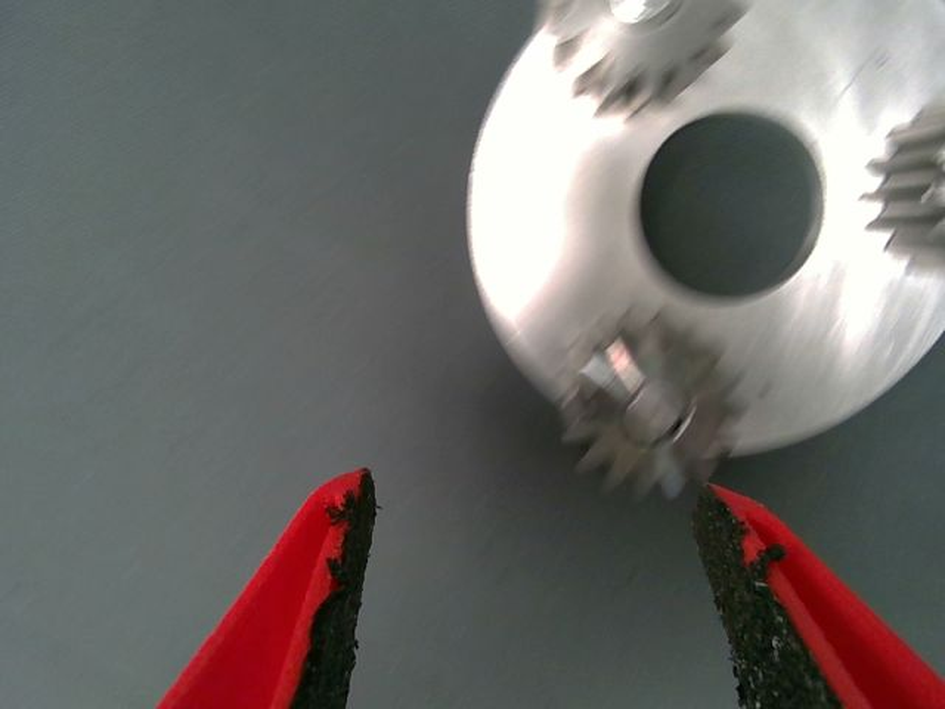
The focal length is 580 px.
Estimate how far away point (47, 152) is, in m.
0.15
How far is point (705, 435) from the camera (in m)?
0.15
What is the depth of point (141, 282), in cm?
16.0
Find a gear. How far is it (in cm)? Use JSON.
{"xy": [635, 52], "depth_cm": 12.5}
